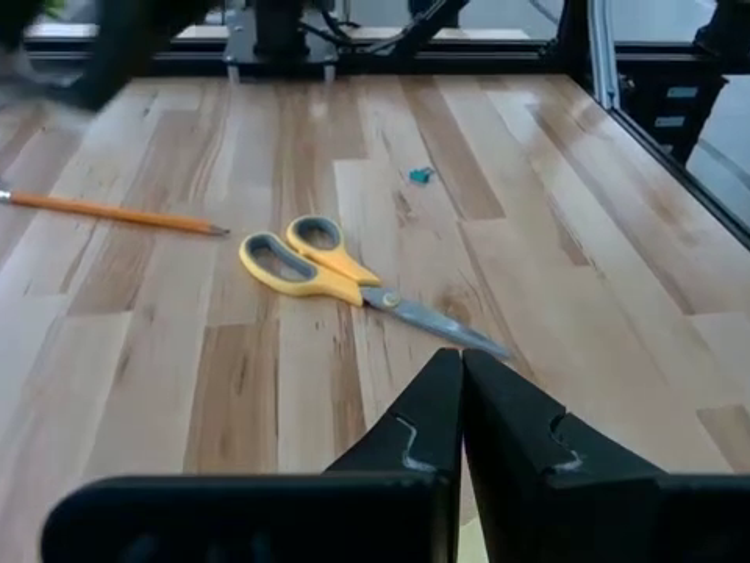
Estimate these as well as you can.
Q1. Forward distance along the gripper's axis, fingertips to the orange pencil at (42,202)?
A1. about 0.273 meters

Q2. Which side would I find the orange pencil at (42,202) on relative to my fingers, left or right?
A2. left

